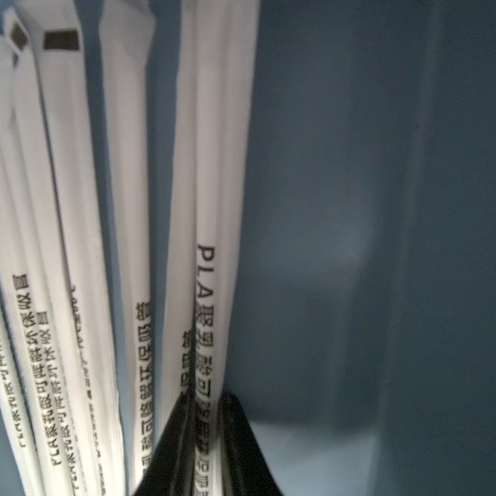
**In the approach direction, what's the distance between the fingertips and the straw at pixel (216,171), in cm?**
0.9 centimetres.

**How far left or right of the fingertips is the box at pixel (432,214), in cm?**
Right by 5.0 centimetres.

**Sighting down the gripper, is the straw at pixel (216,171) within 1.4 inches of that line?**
No.

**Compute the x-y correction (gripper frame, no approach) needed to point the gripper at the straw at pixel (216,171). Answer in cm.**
Left by 0.1 centimetres / up by 7.3 centimetres.

